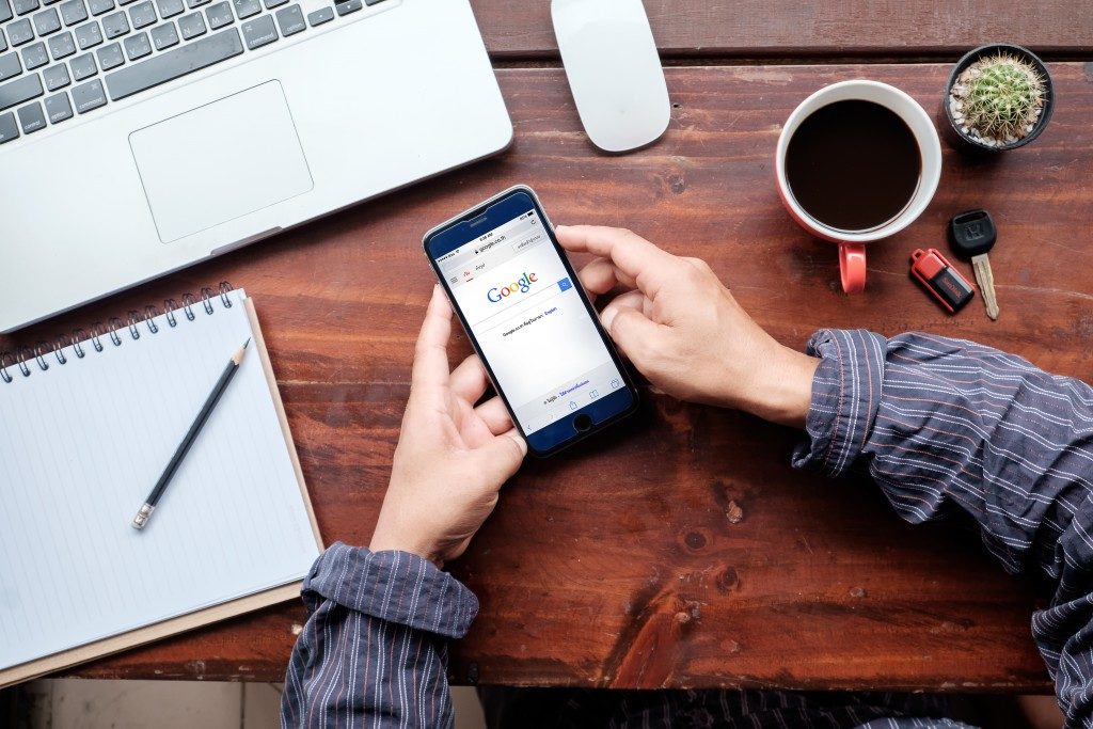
Does the coffee cup measure wider than 7 cm across? (Y/N) Answer: Y
What's the minimum gripper opening that fits around the black smartphone at pixel 531,321? In cm, please. A rough figure will do. Answer: Roughly 7 cm
What's larger, the black smartphone at pixel 531,321 or the keyboard key at pixel 174,63? Answer: The black smartphone
Judging by the image, how wide do you think the white mug is? In cm, please. A rough figure will do. Answer: Roughly 9 cm
